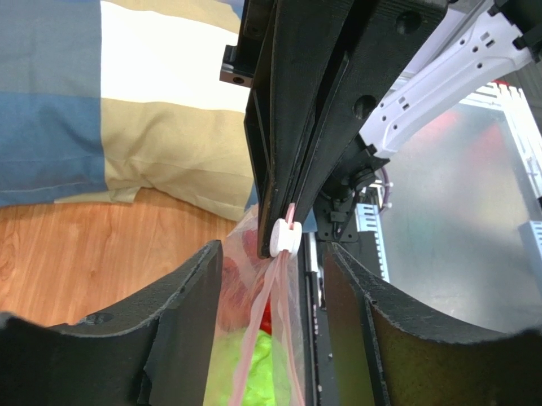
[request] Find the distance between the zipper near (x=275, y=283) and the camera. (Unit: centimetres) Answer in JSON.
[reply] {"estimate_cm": 16.1}
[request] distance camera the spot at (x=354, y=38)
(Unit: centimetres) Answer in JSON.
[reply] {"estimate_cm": 12.4}
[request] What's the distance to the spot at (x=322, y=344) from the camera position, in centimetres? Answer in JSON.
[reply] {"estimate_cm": 50.5}
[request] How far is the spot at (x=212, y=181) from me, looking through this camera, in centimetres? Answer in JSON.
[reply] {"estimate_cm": 48.2}
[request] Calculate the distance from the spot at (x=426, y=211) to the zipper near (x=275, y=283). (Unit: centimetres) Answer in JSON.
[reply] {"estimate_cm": 56.6}
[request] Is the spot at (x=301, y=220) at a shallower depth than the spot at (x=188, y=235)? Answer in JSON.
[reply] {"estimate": true}
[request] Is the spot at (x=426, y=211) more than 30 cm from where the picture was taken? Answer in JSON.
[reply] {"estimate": true}
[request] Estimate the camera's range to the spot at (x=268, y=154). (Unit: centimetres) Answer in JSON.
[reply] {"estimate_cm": 16.8}
